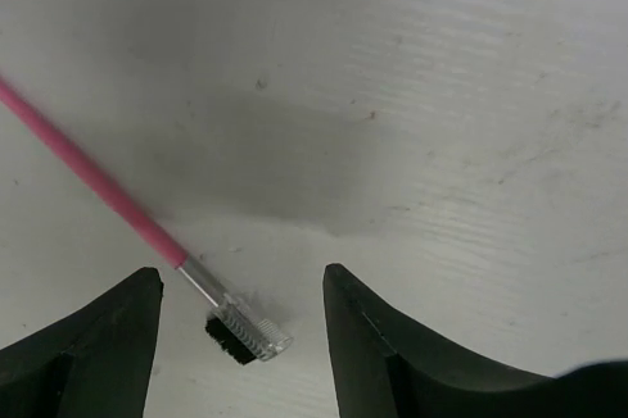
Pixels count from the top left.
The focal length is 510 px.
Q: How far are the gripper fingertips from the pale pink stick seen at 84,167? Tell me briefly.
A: Roughly 60 millimetres.
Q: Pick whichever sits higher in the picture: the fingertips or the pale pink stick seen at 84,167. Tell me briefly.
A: In the picture, the pale pink stick seen at 84,167 appears higher than the fingertips.
